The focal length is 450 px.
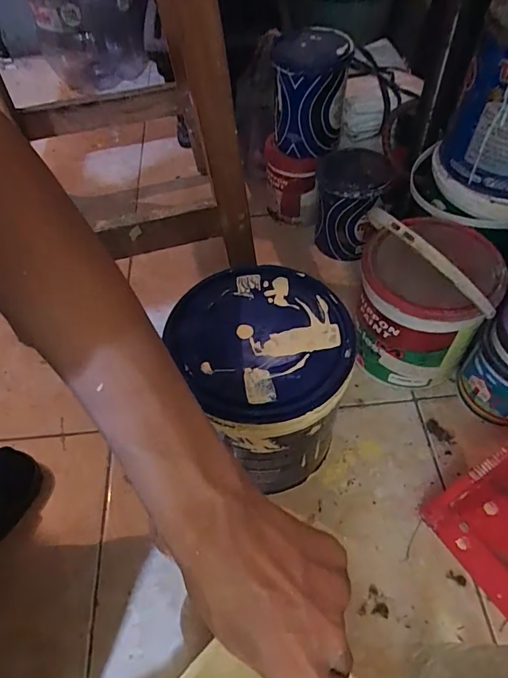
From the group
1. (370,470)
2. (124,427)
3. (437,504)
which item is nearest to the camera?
(124,427)

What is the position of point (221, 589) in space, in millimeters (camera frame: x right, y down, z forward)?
(-17, 130, 234)

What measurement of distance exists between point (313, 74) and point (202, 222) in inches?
9.08

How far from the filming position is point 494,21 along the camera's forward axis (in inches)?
16.67

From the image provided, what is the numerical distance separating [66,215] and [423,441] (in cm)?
47.8

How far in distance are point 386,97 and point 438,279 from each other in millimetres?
410

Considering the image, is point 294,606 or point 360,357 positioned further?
point 360,357

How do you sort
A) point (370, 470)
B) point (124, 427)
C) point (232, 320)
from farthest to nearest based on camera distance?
point (370, 470) → point (232, 320) → point (124, 427)

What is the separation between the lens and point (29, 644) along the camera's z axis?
1.480 feet

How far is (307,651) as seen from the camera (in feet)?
0.744

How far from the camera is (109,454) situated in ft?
1.849

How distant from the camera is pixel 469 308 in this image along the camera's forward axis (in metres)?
0.460

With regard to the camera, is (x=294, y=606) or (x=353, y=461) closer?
(x=294, y=606)

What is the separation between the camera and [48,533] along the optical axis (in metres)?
0.524

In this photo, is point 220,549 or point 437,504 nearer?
point 220,549

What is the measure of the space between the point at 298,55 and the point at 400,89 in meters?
0.221

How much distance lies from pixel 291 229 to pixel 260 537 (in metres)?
0.619

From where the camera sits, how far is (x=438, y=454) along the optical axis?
543 millimetres

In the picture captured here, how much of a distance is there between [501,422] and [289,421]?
1.048 feet

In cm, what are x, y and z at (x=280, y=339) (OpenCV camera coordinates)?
(2.4, 0.1, 41.1)

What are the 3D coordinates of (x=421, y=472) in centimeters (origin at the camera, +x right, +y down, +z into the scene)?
(19.9, 15.8, 53.4)

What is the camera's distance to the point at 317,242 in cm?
74.6

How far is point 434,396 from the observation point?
58.5 cm
